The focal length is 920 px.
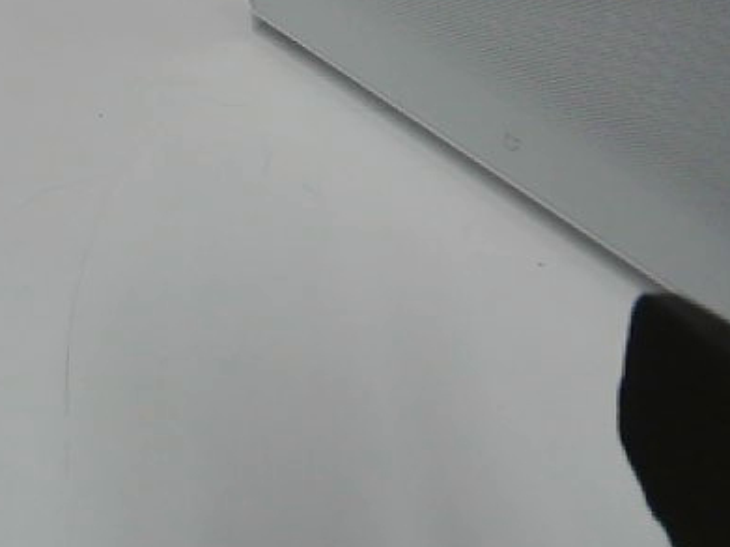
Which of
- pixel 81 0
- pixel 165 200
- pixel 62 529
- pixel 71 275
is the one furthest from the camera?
pixel 81 0

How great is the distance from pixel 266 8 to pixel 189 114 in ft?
0.252

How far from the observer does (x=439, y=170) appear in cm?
48.2

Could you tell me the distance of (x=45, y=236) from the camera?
0.425 metres

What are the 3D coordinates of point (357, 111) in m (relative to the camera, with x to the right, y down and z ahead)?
(-0.004, -0.088, 0.499)

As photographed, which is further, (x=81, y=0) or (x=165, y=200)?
(x=81, y=0)

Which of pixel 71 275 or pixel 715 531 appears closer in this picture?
pixel 715 531

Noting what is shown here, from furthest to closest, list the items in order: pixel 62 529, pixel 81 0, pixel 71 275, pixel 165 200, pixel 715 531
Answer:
pixel 81 0, pixel 165 200, pixel 71 275, pixel 62 529, pixel 715 531

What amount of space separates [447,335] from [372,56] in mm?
138

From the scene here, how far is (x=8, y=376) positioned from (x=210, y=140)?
16.0cm

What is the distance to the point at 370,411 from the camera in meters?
0.399

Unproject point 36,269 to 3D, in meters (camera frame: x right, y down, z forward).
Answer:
(-0.151, -0.001, 0.415)

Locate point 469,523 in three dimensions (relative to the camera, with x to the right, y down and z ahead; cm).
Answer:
(3.9, 9.6, 37.8)

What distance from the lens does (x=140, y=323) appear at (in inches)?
16.00

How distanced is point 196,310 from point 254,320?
2.6cm

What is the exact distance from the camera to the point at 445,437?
0.397 meters

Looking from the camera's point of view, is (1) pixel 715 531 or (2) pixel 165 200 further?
(2) pixel 165 200

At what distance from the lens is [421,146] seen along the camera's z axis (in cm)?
49.0

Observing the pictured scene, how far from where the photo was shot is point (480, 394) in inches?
16.18

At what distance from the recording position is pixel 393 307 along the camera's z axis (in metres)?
0.430

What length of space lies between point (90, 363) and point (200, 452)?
0.206 feet

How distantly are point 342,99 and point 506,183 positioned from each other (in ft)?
0.329

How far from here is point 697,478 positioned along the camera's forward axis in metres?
0.113
